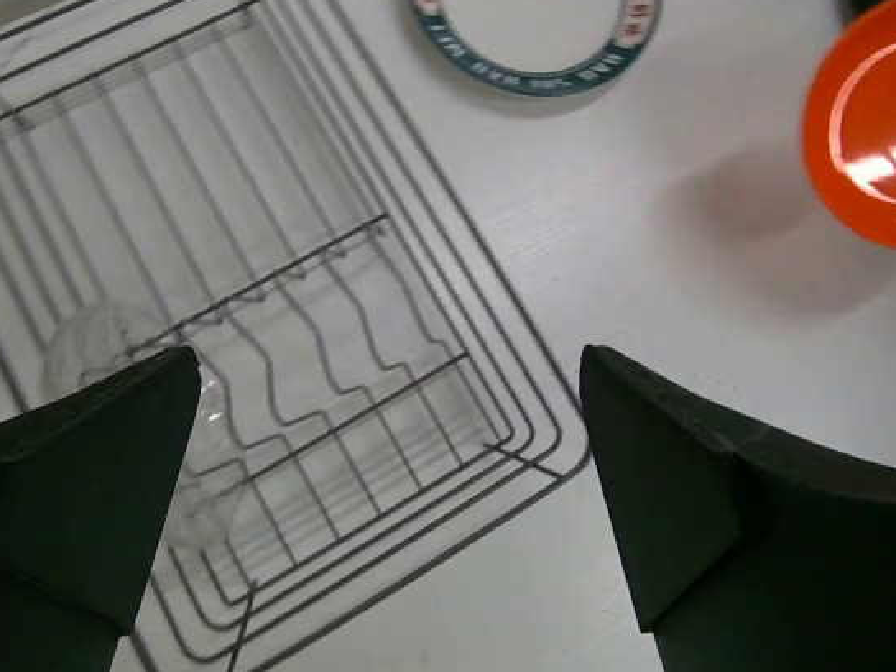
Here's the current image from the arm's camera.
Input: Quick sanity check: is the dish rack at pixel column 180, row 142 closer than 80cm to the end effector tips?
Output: Yes
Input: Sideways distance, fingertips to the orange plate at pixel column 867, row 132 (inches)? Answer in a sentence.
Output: The lateral shift required before the jaws line up with the orange plate at pixel column 867, row 132 is 10.9in to the right.
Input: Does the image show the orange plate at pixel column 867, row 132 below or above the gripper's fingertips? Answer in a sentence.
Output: In the image, the orange plate at pixel column 867, row 132 is above the gripper's fingertips.
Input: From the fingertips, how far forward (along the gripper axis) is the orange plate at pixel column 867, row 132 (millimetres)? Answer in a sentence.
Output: Along the gripper's pointing direction, the orange plate at pixel column 867, row 132 lies ahead of the fingertips by 227mm.
